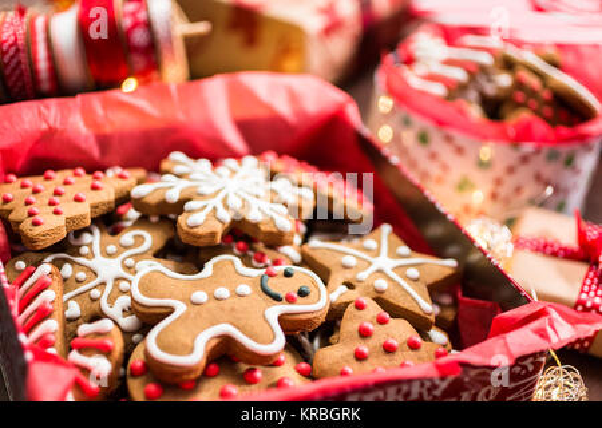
Q: Give me the direct distance from the snowflake cookie at x=224, y=199 to pixel x=412, y=302. Reply in plain English.
A: The estimated distance from pixel x=412, y=302 to the snowflake cookie at x=224, y=199 is 97 mm.
Q: Check: the snowflake cookie at x=224, y=199 nearer than 900 mm to camera? Reply YES or NO.
A: YES
Q: In the actual world, pixel x=161, y=234 is how far from pixel x=432, y=117? Reply in plain English.
A: distance from pixel x=161, y=234 to pixel x=432, y=117 is roughly 190 mm
Q: Camera-to-pixel x=412, y=302 range? Reply in plain English.
A: From the lens, pixel x=412, y=302 is about 379 mm away.
Q: Please tell me the depth of pixel x=138, y=248 as seen from the camera. Reply in plain English.
A: Measured from the camera, pixel x=138, y=248 is 388 mm away.
Q: Of pixel x=432, y=117 and pixel x=161, y=234, which lies nearer to the camera? Reply in plain English.
A: Of pixel x=432, y=117 and pixel x=161, y=234, the shallower in depth is pixel x=161, y=234.
